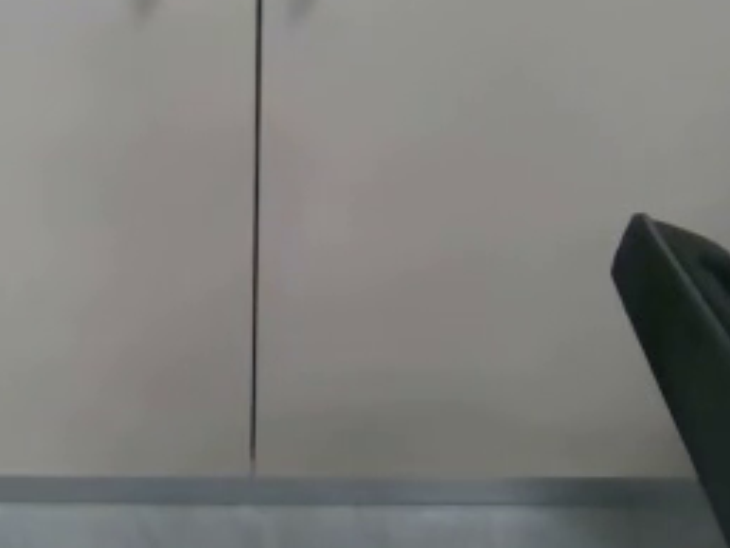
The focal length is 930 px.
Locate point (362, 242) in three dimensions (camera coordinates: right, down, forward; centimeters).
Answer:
(-0.4, -2.0, 57.5)

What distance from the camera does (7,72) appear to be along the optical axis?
460 millimetres

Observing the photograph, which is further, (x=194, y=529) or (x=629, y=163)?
(x=194, y=529)

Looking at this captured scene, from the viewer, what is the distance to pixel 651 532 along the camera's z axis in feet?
2.790

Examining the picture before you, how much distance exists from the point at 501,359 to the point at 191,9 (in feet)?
1.102

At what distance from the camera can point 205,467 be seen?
700 millimetres

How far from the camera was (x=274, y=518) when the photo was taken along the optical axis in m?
0.810

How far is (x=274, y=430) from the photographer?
682mm

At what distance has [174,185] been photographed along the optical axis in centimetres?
52.5

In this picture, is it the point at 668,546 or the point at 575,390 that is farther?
the point at 668,546

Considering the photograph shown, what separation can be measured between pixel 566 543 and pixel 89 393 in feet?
1.467

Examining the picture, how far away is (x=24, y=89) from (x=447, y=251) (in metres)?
0.273

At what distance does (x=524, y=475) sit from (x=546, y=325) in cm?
16.9

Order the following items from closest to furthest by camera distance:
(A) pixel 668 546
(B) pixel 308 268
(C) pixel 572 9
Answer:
(C) pixel 572 9, (B) pixel 308 268, (A) pixel 668 546

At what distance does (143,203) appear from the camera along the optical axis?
52.9 cm

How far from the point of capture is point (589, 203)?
577 mm

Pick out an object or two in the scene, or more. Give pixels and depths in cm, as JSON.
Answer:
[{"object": "cupboard doors", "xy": [15, 112], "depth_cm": 47.6}]

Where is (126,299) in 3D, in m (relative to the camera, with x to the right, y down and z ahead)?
(-0.154, 0.016, 0.577)
